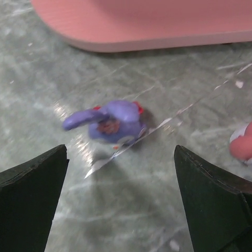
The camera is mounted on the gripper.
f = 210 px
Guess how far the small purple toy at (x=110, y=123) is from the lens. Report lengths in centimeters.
12.5 centimeters
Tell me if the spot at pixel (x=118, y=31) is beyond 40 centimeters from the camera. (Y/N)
N
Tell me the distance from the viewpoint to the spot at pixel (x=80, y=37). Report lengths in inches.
7.0 inches
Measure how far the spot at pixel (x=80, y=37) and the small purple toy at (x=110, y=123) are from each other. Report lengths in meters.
0.096 meters
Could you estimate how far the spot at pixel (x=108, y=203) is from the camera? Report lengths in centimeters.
17.4 centimeters
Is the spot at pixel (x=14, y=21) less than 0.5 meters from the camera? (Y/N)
Y
